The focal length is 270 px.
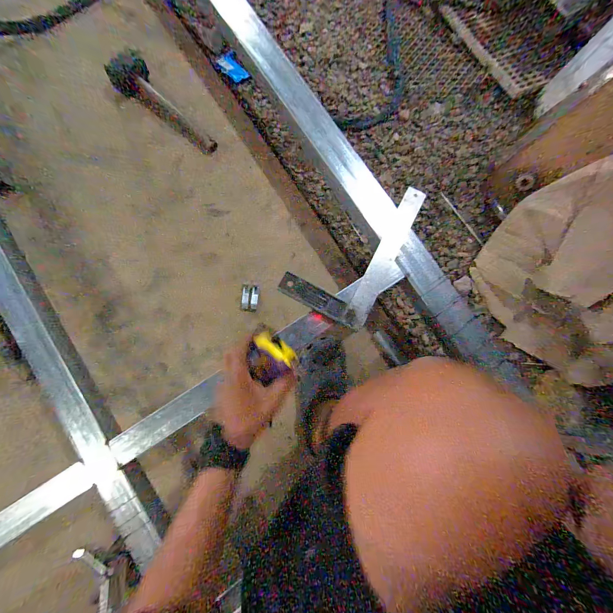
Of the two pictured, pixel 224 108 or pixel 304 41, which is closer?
pixel 224 108

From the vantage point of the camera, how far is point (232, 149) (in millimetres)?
742

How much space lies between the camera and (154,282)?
25.53 inches

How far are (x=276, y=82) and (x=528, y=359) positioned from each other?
3.065ft

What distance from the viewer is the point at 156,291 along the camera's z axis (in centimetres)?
64.9

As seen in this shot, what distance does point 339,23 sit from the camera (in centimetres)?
87.5

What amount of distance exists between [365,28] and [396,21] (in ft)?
0.355

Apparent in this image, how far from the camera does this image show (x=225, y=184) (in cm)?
72.4

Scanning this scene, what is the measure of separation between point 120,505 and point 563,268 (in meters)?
1.051

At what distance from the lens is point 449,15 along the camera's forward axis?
92.2cm

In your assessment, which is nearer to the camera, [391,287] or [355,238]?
[391,287]

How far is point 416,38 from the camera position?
882 mm

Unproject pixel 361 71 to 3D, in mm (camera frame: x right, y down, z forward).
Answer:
(174, -751, 855)

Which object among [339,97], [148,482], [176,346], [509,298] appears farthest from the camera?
[339,97]

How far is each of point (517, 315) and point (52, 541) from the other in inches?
45.99

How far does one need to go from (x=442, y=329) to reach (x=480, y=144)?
26.17 inches

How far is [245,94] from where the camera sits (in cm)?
78.5

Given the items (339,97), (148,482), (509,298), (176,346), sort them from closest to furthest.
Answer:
(148,482)
(176,346)
(509,298)
(339,97)

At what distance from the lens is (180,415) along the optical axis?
0.499 metres

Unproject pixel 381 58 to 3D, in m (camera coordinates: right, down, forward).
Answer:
(0.243, -0.798, 0.863)

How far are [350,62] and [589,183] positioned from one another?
0.752 metres

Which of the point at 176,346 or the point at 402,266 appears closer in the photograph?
the point at 402,266

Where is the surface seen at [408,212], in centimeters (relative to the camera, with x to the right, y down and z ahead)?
(22.4, -20.7, 58.9)
